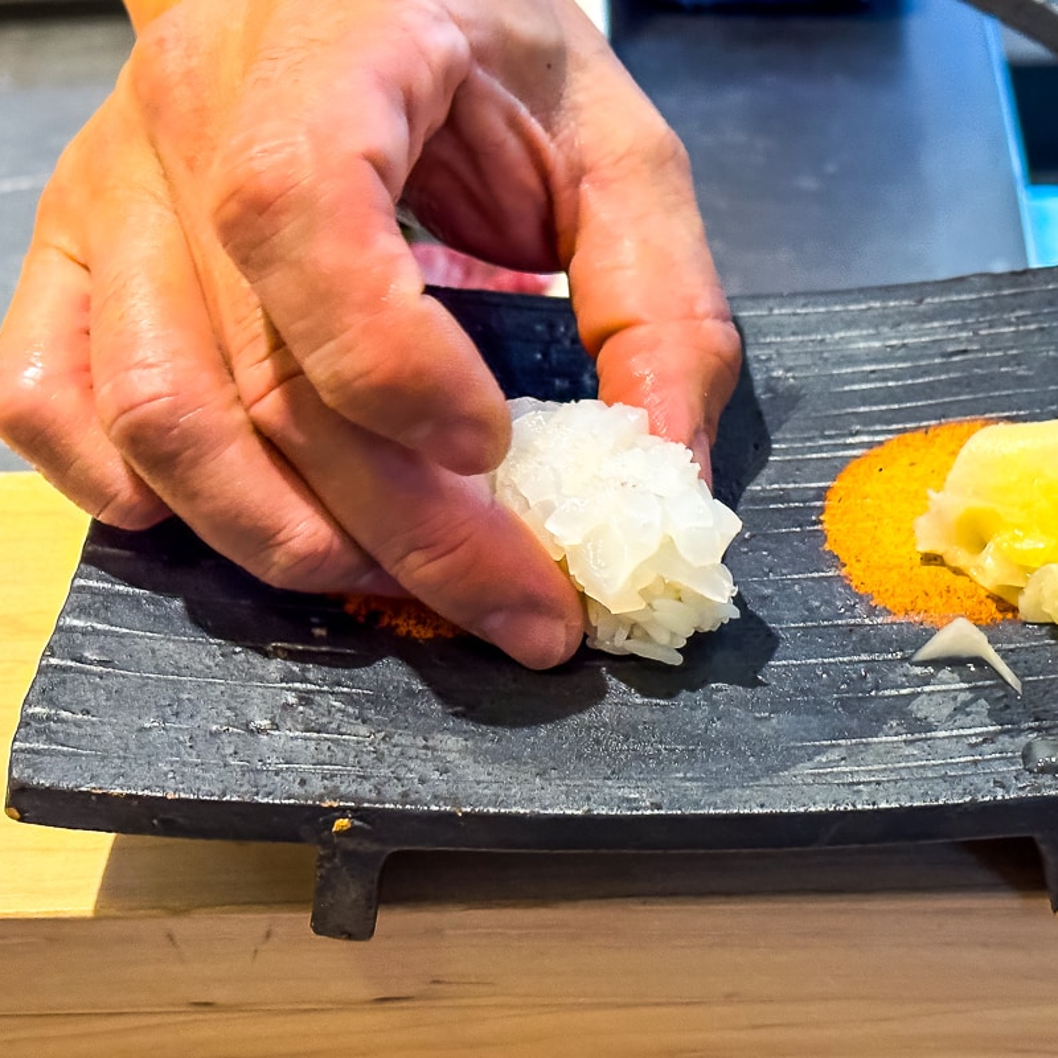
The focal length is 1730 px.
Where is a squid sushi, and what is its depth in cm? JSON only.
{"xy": [620, 523], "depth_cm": 27.0}
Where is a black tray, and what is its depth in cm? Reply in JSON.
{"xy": [774, 675], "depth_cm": 28.1}
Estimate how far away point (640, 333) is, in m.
0.296
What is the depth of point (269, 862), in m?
0.280
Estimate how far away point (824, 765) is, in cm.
26.4
